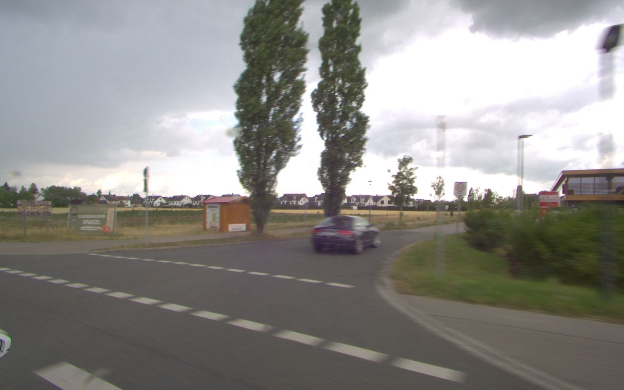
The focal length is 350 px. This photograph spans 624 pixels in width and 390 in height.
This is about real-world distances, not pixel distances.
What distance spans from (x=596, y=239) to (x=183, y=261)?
1135 cm

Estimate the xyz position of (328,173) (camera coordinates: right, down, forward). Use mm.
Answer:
(1242, -1485, 25330)

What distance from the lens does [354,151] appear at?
2388 centimetres

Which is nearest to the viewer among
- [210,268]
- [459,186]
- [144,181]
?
[210,268]

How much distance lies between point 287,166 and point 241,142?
2879mm

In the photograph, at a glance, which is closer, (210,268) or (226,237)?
(210,268)

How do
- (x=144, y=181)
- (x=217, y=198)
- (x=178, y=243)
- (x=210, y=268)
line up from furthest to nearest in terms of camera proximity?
(x=217, y=198)
(x=178, y=243)
(x=144, y=181)
(x=210, y=268)

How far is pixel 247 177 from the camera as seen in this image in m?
17.5

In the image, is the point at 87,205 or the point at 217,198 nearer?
the point at 87,205

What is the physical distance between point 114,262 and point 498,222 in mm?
19516

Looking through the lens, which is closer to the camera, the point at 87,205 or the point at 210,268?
the point at 210,268

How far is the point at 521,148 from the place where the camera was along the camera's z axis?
72.5 feet

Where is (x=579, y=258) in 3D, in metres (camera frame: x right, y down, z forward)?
(6.95, 1.59, 8.87)

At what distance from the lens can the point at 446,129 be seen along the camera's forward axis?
801 centimetres

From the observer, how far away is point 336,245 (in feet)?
39.7

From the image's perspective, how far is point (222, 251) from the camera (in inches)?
518

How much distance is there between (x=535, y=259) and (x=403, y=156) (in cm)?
2590

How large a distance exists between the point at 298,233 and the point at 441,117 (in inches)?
600

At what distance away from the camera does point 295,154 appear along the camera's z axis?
1876 cm

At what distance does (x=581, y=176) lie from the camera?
57678 mm

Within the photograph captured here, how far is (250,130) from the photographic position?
59.9 ft

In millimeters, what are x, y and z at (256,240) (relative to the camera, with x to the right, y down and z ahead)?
(-2781, 2186, 17499)

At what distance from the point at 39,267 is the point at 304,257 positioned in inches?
289
